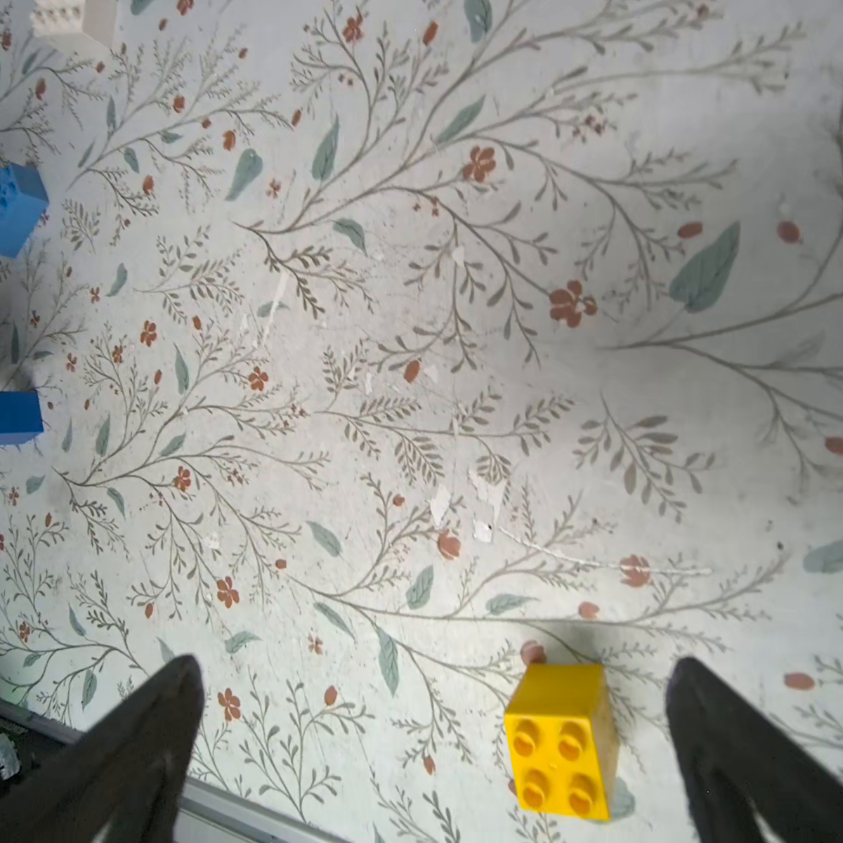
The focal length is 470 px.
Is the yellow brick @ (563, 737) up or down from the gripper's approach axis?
In the end effector's frame, the vertical direction toward the yellow brick @ (563, 737) is down.

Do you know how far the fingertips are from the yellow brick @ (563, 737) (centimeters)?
The gap from the gripper tips to the yellow brick @ (563, 737) is around 9 cm.

